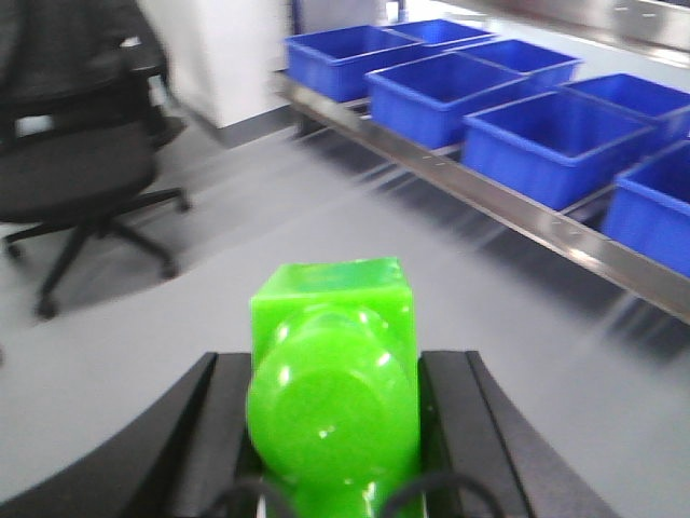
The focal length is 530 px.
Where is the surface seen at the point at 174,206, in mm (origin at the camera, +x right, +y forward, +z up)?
(-627, 2080, 109)

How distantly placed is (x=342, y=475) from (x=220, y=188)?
214.1 cm

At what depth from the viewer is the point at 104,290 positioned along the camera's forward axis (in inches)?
68.28

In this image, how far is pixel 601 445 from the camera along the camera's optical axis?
125.9cm

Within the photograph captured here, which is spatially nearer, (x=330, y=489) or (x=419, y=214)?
(x=330, y=489)

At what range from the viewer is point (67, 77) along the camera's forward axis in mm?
1660

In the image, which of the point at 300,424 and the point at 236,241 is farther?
the point at 236,241

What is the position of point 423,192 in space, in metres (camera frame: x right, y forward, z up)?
(0.345, 2.079, 0.164)

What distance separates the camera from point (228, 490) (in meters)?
0.08

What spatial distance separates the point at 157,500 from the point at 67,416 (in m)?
1.53

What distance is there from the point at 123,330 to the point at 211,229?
0.51m

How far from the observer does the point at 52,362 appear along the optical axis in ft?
4.98

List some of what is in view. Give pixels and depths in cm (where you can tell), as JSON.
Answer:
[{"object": "bins", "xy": [555, 146]}, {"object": "glossy green block", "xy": [335, 313], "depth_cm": 10.2}]

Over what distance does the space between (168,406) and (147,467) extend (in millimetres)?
17

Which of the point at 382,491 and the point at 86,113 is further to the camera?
the point at 86,113

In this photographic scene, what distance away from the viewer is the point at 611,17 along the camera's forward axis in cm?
111.5

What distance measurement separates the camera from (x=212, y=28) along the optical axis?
209.2cm

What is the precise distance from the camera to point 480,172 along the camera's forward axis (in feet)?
5.01
